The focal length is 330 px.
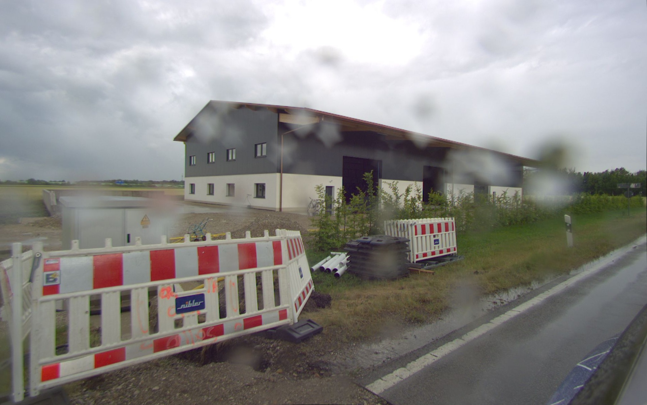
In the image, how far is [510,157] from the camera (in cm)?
5258

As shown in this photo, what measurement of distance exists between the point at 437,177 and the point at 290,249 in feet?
236

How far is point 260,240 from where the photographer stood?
480 inches

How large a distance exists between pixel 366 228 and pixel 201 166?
109ft

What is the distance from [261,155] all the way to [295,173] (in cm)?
350

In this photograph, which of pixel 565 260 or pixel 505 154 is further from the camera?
pixel 505 154

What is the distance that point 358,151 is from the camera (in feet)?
110

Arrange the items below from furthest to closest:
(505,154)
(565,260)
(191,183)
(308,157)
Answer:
(505,154)
(191,183)
(308,157)
(565,260)

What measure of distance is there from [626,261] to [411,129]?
24.2 m

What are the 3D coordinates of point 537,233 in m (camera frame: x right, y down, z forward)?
(9.91, 1.53, 15.19)

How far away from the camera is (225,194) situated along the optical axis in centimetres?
3463

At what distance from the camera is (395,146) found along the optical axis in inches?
1466

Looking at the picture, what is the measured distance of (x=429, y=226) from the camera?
867 centimetres

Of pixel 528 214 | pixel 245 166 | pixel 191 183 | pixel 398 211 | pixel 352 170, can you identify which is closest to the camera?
pixel 398 211

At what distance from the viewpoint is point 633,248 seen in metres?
9.39

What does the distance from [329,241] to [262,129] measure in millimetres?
21482

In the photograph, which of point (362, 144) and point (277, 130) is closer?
point (277, 130)

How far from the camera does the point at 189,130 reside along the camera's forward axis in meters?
41.9

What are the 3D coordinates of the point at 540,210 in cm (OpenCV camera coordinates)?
(1375, 72, 2080)

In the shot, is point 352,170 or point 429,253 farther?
point 352,170

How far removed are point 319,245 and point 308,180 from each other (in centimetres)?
2032

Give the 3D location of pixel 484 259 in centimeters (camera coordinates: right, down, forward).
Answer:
(411, 146, 832)

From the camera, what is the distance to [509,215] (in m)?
17.5
